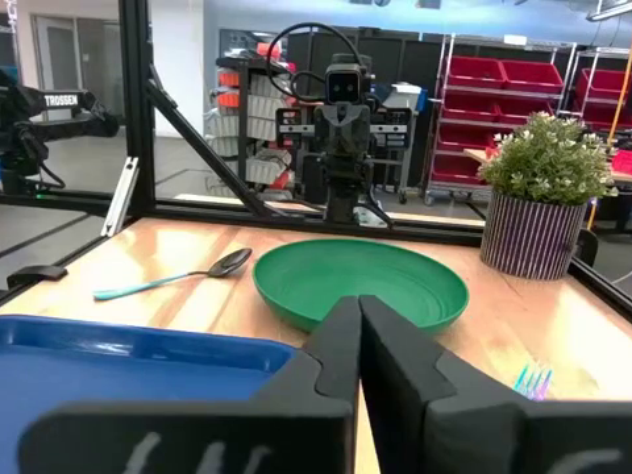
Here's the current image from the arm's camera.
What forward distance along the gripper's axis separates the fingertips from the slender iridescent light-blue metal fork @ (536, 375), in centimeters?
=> ~22.8 centimeters.
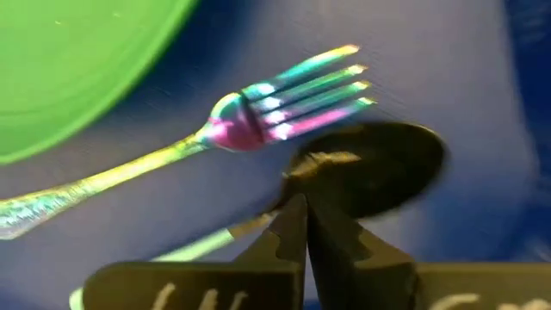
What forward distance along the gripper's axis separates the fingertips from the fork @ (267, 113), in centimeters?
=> ~2.3 centimeters.
